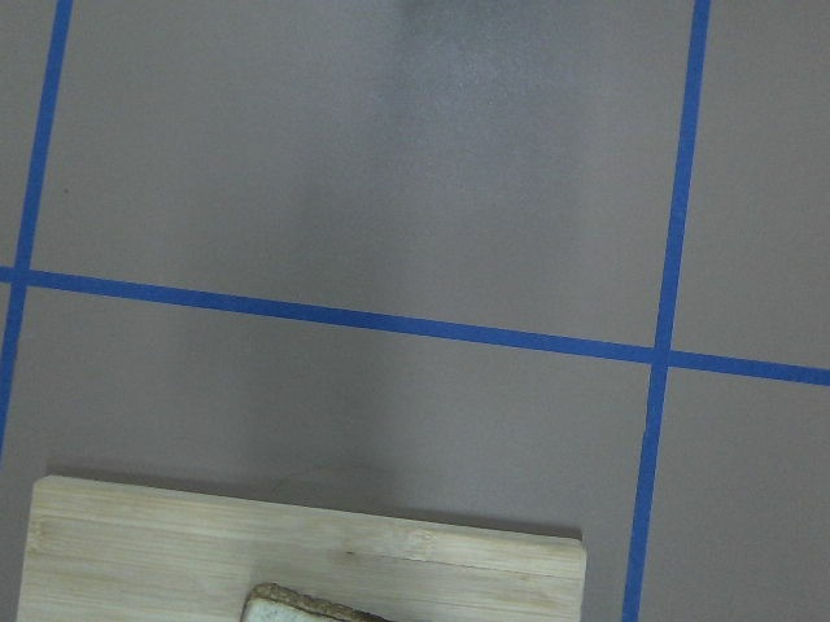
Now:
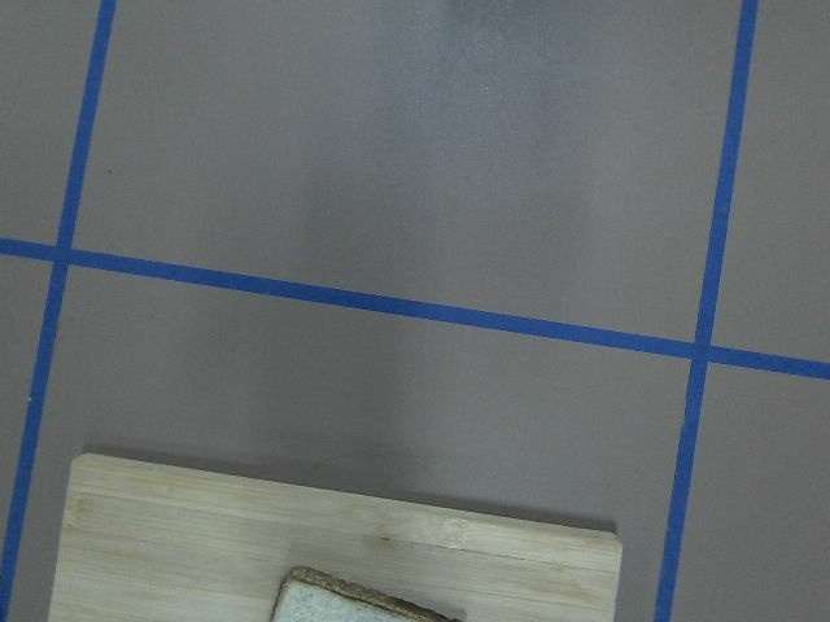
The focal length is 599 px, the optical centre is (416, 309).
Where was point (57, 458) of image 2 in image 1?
[20, 480]
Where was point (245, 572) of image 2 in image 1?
[211, 590]
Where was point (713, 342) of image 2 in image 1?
[673, 347]
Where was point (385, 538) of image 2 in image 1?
[351, 552]
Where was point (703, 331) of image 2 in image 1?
[663, 336]
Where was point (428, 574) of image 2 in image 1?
[394, 587]
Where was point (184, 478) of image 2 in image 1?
[147, 498]
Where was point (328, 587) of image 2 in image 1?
[293, 603]
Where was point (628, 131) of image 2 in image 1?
[583, 139]
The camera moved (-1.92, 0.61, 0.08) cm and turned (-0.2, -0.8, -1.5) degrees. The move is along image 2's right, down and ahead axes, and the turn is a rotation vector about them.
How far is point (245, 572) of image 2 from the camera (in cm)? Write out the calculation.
In image 1: (211, 590)
Lens distortion: small
Without the rotation = (211, 590) rotated by (0.2, 0.8, 1.5) degrees = (213, 581)
Shift in x = 213 − 245 = -32 px
Pixels from centre = 213 − 416 = -203 px
Depth = (focal length × move right − pixels from centre × move ahead) / shift = (599 × (-1.92) − (-203) × 0.08) / (-32) = (-1150.08 − (-16.24)) / (-32) = -1133.84 / (-32) = 35.4 cm
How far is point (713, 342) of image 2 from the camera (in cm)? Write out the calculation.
In image 1: (673, 347)
Lens distortion: small
Without the rotation = (673, 347) rotated by (0.2, 0.8, 1.5) degrees = (682, 352)
Shift in x = 682 − 713 = -31 px
Pixels from centre = 682 − 416 = 266 px
Depth = (focal length × move right − pixels from centre × move ahead) / shift = (599 × (-1.92) − 266 × 0.08) / (-31) = (-1150.08 − 21.28) / (-31) = -1171.36 / (-31) = 37.8 cm
